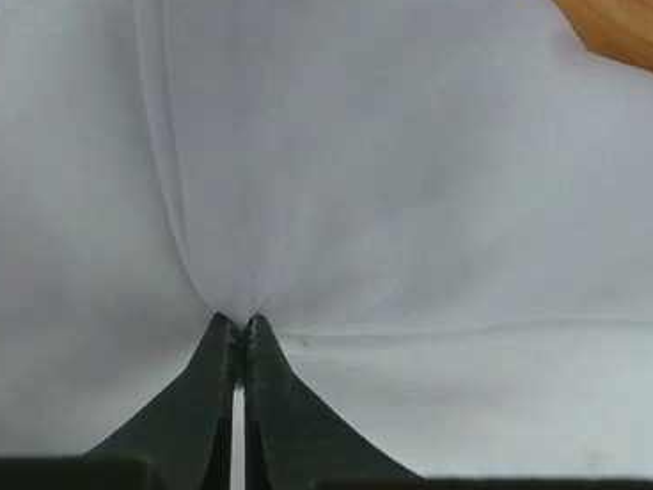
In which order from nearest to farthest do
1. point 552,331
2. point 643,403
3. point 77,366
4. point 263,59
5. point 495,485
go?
point 495,485 < point 263,59 < point 77,366 < point 552,331 < point 643,403

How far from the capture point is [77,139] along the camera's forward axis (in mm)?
122

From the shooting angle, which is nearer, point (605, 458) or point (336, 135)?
point (336, 135)

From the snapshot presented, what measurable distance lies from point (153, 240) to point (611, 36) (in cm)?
9.6

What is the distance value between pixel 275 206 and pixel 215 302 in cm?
2.6

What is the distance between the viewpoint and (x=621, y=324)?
18.2 centimetres

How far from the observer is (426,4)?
0.123m

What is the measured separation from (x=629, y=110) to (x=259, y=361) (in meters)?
0.090

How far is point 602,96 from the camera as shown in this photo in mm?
141

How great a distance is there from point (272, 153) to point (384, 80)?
0.081ft

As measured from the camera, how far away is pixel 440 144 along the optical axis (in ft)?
0.457

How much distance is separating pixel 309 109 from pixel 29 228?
0.059 meters

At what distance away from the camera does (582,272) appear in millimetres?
167

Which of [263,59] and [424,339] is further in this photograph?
[424,339]

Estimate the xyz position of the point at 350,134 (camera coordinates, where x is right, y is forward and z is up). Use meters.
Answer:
(0.004, 0.135, 0.021)

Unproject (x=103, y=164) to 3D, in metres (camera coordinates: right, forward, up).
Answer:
(-0.042, 0.126, 0.015)

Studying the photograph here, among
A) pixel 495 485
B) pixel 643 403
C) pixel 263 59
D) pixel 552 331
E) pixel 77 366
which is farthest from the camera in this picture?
pixel 643 403

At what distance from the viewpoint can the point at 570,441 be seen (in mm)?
207

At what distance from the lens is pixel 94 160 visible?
0.125m

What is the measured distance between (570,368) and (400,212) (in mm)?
75

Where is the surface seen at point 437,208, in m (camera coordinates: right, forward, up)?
(0.023, 0.147, 0.008)

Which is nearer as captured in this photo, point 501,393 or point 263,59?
point 263,59

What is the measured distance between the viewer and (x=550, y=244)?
159mm
